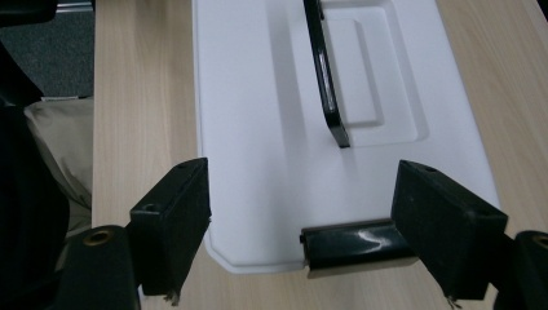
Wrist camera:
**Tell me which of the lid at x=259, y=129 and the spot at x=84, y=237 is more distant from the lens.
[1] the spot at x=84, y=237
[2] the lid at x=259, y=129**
2

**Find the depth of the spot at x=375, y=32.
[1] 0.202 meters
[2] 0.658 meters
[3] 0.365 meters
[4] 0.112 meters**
1

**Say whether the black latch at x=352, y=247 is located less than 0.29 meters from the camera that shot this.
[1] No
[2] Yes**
2

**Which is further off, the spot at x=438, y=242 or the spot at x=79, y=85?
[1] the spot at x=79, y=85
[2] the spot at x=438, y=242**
1

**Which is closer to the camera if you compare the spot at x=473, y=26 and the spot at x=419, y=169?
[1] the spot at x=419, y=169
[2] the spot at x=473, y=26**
1

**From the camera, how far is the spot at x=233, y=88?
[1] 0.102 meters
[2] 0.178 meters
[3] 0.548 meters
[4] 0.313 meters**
2

